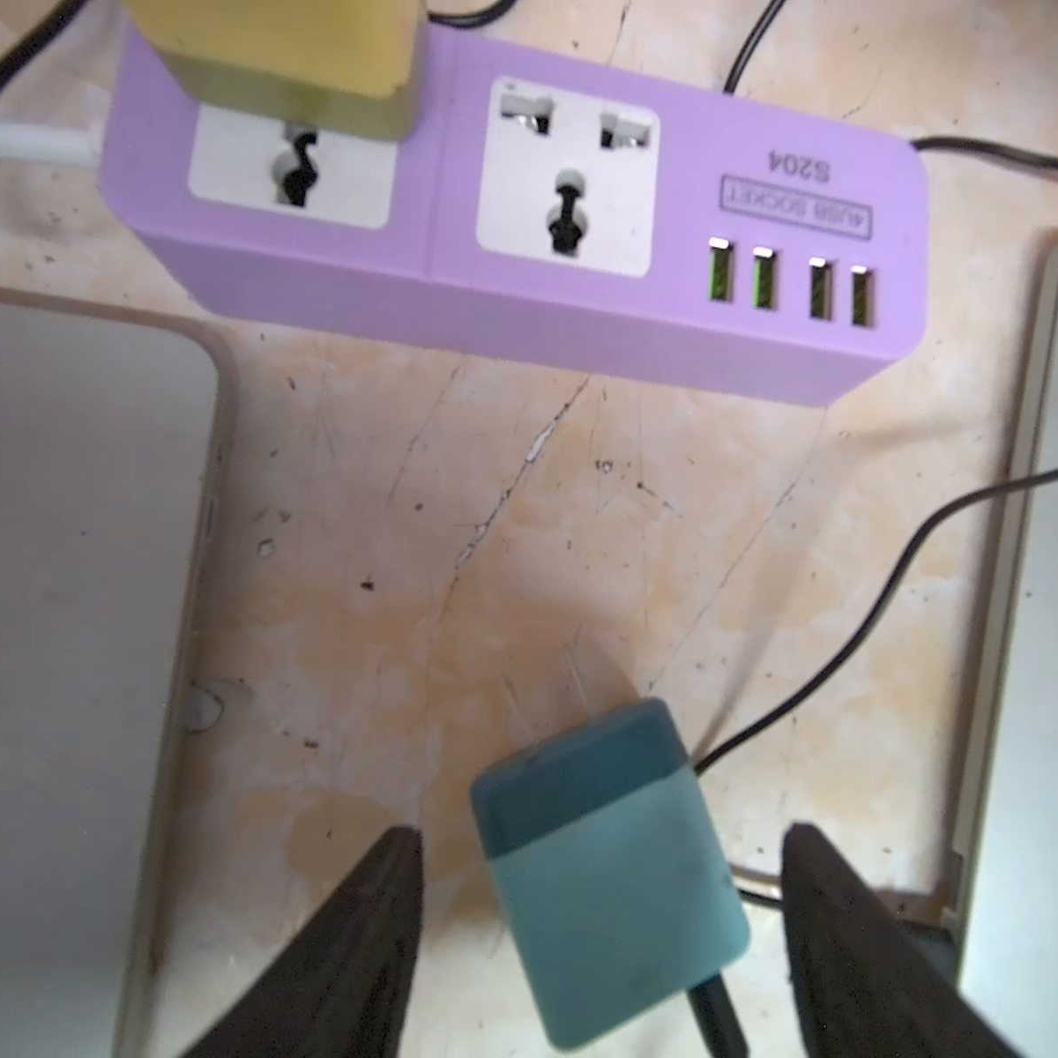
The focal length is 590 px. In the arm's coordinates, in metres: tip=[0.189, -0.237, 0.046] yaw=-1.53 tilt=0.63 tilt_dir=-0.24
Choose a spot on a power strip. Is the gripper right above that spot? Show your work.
Power strip: at (530, 302)
Spot straight below the gripper: (582, 835)
Gap right in the picture ≈ -0.010 m
Gap up in the picture ≈ 0.090 m
Picture right, in the arm's axes = (cos(yaw), sin(yaw)) = (cos(-1.53), sin(-1.53)) = (0.041, -0.999)
Picture up, in the arm's axes = (-sin(yaw), cos(yaw)) = (0.999, 0.041)
Move = gap right × picture right + gap up × picture up = -0.010 × (0.041, -0.999) + 0.090 × (0.999, 0.041) = (0.089, 0.014) m
Goal = tip + move = (0.189, -0.237) + (0.089, 0.014) = (0.278, -0.223) m
Distance to move = √(0.089² + 0.014²) = 0.090 m
Lined up (within 0.02 m)? 0.090 ≥ 0.02, so no
